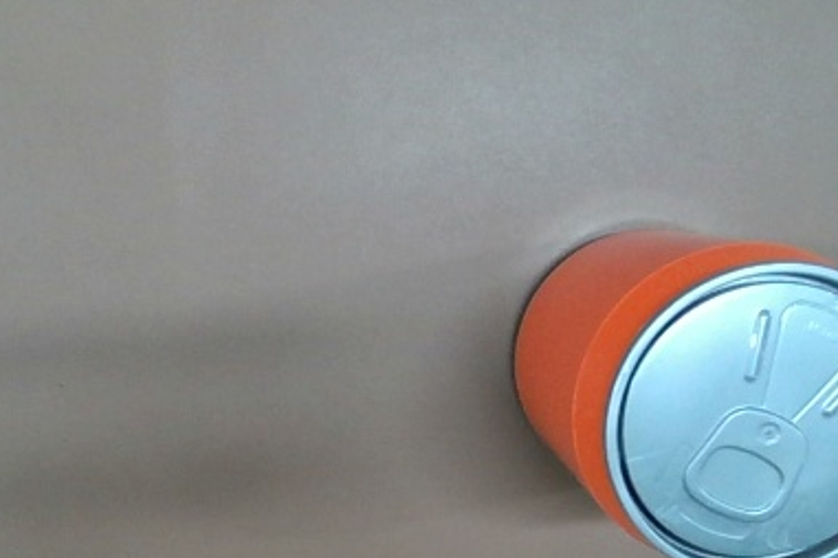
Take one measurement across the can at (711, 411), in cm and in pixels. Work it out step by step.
True size ≈ 16.5 cm
Edge pixels: (642, 539), (800, 249)
Size in the image = √((800 − 642)² + (539 − 249)²) = 330 px
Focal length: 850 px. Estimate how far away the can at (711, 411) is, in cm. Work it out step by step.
Distance from the camera = focal length × true size / size in the image = 850 × 16.5 / 330 = 42.5 cm
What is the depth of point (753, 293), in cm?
41.2
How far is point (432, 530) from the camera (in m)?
0.654
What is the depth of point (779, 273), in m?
0.413
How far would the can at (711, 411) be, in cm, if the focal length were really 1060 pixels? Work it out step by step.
Distance from the camera = focal length × true size / size in the image = 1060 × 16.5 / 330 = 53.0 cm
